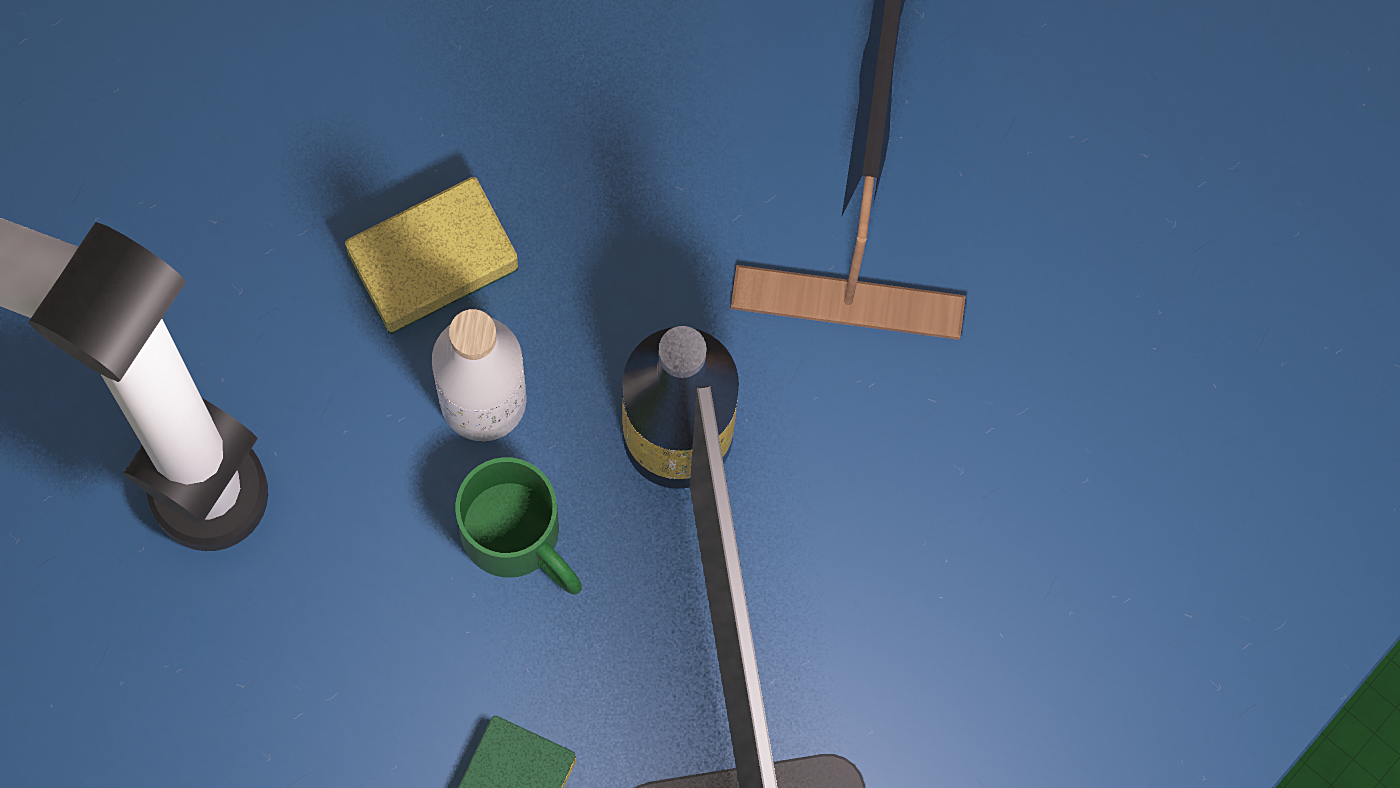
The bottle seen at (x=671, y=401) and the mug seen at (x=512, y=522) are 0.25 meters apart.
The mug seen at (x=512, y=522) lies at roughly 3.36 meters from the camera.
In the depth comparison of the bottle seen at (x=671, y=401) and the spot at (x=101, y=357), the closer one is the spot at (x=101, y=357).
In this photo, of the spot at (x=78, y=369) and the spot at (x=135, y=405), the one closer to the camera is the spot at (x=135, y=405).
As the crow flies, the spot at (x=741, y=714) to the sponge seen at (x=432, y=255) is 0.50 meters.
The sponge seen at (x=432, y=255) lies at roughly 3.36 meters from the camera.
